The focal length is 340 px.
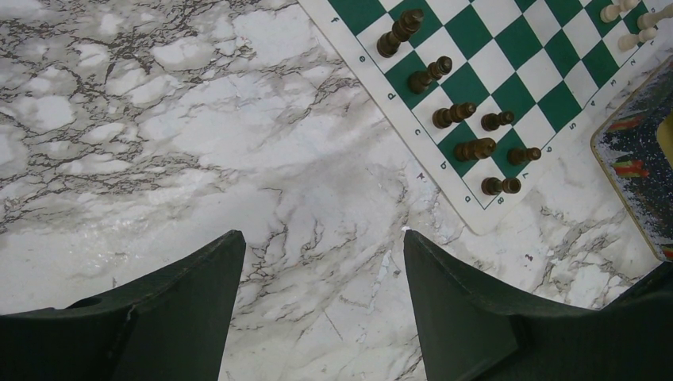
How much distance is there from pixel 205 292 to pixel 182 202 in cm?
15.7

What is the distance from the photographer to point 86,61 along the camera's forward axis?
0.22 meters

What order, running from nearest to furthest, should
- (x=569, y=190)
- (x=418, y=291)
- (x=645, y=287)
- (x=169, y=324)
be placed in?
(x=169, y=324) < (x=418, y=291) < (x=569, y=190) < (x=645, y=287)

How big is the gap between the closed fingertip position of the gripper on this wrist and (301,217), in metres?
0.12

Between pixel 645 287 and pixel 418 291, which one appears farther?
pixel 645 287

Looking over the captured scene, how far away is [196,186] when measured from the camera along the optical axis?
0.797ft

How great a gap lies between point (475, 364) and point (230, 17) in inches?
10.45

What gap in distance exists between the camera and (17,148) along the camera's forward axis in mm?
214

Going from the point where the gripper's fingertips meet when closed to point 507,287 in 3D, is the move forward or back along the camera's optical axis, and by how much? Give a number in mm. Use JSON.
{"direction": "back", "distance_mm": 63}

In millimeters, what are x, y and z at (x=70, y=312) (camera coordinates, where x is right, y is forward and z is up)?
(-52, 65, -23)

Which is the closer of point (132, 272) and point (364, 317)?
point (132, 272)

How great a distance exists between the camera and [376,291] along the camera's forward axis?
281 mm

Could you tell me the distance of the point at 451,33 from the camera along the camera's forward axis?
298mm

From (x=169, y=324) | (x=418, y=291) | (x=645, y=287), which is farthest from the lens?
(x=645, y=287)

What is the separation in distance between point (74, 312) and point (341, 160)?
22.0cm

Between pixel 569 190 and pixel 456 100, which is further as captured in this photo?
pixel 569 190

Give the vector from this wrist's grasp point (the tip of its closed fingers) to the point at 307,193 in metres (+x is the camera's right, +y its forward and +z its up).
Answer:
(-0.018, 0.116, 0.020)

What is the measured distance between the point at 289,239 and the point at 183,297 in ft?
0.56

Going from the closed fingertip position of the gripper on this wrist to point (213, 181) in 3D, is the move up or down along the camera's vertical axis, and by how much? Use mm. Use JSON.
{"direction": "up", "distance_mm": 28}

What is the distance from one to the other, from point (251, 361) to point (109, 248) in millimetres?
128

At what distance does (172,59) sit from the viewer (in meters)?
0.24

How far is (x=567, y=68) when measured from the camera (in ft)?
1.10

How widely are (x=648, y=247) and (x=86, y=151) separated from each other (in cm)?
52.8

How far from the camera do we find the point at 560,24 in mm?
332

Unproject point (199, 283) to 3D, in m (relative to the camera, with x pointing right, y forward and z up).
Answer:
(-0.041, 0.099, -0.026)

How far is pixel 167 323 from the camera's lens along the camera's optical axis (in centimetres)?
8.0

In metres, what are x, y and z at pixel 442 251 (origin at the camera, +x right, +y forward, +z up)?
(0.034, 0.113, -0.019)
